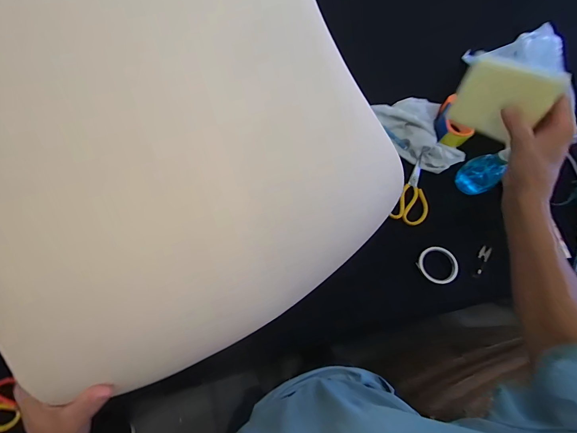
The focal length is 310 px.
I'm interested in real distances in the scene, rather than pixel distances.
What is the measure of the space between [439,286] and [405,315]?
0.357ft

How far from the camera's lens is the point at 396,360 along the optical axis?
819 millimetres

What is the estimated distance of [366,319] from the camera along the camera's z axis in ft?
2.850

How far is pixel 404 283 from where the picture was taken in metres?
0.799

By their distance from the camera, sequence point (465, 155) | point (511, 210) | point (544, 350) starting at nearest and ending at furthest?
point (544, 350), point (511, 210), point (465, 155)

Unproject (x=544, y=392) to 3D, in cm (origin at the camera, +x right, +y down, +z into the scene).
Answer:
(27.4, 18.9, 35.0)

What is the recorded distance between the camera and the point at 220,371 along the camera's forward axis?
1306mm

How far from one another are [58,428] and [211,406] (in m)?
1.210

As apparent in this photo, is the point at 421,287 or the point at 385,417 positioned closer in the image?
the point at 385,417

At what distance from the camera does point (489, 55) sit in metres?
0.973

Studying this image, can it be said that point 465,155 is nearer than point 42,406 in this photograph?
No

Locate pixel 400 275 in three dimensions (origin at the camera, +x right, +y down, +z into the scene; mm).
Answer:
(283, 149, 803)

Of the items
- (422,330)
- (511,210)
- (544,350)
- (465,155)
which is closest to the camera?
(544,350)

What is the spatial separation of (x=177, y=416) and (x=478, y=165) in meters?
1.463

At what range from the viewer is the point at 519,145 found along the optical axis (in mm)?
430

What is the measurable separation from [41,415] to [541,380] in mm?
537

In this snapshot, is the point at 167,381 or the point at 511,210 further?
the point at 167,381

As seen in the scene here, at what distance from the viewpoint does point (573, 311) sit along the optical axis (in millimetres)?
418

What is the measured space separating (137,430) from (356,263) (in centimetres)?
116.9

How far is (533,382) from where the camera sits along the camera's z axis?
1.236 ft

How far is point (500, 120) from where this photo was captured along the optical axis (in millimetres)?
460

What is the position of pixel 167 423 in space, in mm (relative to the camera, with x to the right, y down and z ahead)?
(-515, 878, 1277)

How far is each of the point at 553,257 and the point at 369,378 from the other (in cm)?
35.9
